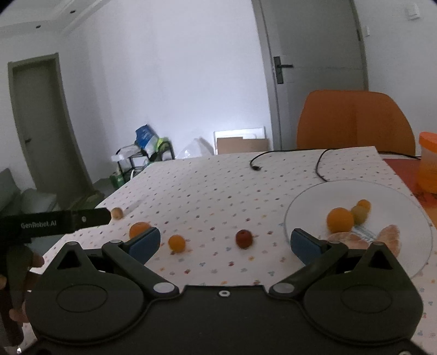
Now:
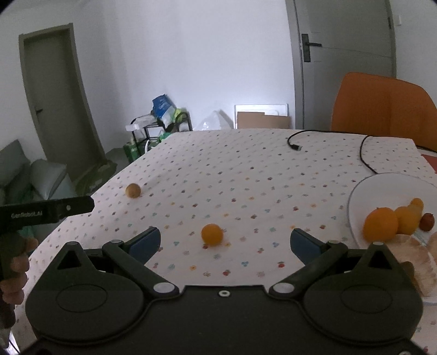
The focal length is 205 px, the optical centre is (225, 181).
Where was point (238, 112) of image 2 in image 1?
[217, 139]
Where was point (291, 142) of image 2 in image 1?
[253, 164]
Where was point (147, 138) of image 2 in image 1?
[133, 167]
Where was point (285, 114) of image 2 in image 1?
[263, 136]
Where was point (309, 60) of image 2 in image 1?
[282, 82]
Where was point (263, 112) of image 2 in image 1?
[241, 137]
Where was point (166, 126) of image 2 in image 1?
[149, 156]
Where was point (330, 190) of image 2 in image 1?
[281, 202]
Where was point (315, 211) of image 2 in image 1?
[265, 220]
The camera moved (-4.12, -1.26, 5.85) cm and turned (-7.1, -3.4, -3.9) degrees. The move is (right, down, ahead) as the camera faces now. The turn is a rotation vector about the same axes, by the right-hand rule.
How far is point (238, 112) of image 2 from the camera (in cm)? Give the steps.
Match in image 1: (217, 139)
Lens distortion: small
Without the rotation = (217, 139) rotated by (7.1, 3.4, 3.9) degrees = (233, 112)
Disparity in x = 233 - 238 = -5 px, too small to triangulate
Depth by eye ≈ 166.9 cm
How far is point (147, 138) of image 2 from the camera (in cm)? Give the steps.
Match in image 1: (133, 167)
Lens distortion: too large to triangulate
Depth by eye ≈ 218.8 cm
